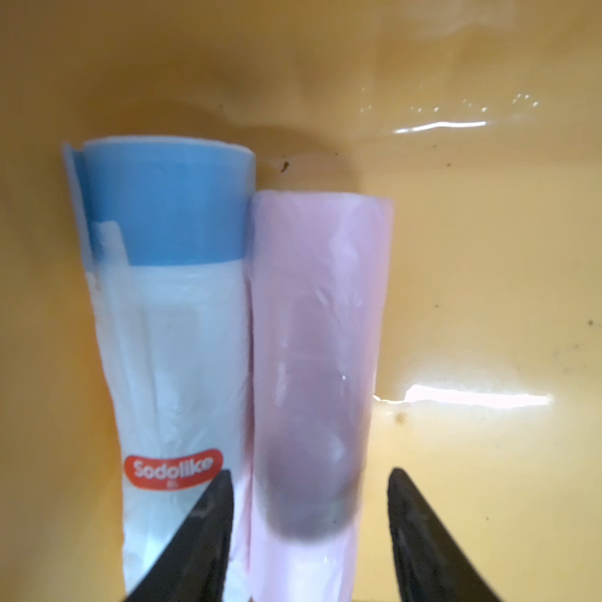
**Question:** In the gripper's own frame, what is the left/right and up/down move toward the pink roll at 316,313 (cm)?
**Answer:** 0.1 centimetres right, then 4.4 centimetres up

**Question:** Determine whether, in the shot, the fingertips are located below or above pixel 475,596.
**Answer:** Above

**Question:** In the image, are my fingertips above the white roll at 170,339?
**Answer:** No

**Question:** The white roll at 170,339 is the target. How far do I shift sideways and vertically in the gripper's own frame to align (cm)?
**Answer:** 3.8 centimetres left, then 3.7 centimetres up

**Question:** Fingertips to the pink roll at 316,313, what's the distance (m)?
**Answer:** Roughly 0.046 metres

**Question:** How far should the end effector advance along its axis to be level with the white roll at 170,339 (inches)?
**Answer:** Roughly 0.5 inches

